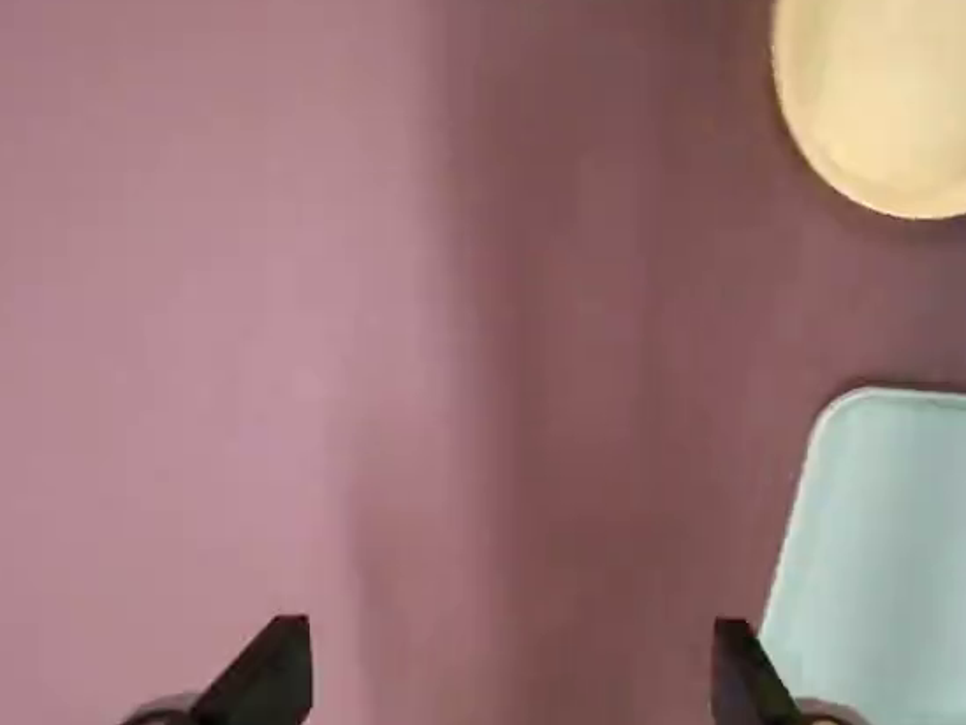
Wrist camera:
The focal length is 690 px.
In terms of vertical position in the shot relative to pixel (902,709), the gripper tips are further up.
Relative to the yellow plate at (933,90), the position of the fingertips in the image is lower.
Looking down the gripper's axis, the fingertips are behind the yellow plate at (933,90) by 9.2 inches.
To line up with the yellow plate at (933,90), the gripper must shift right.
